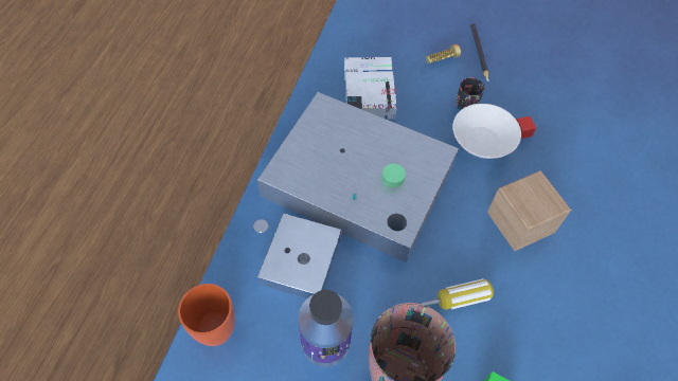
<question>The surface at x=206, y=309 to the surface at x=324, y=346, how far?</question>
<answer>15.7 cm</answer>
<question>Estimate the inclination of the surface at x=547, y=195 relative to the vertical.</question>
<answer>90°</answer>
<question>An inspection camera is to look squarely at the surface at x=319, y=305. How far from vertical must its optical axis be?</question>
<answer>0°</answer>
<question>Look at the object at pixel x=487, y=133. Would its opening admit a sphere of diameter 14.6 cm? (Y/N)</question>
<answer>N</answer>
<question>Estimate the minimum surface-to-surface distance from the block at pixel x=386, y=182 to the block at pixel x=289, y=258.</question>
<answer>0.6 cm</answer>
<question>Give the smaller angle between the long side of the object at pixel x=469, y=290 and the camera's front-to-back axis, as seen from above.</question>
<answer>74°</answer>
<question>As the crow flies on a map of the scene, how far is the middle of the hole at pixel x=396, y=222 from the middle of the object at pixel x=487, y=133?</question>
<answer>18.8 cm</answer>
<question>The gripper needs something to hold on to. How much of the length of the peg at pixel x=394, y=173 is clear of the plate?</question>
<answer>1.1 cm</answer>
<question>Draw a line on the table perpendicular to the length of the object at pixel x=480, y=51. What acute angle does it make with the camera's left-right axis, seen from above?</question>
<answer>6°</answer>
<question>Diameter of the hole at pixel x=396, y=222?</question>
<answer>2.3 cm</answer>
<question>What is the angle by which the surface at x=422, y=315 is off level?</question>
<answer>88°</answer>
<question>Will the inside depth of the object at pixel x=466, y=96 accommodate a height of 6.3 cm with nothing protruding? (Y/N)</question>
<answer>N</answer>
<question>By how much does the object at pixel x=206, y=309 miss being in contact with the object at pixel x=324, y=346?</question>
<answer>6.9 cm</answer>
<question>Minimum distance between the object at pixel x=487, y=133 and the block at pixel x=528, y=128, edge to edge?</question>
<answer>1.0 cm</answer>
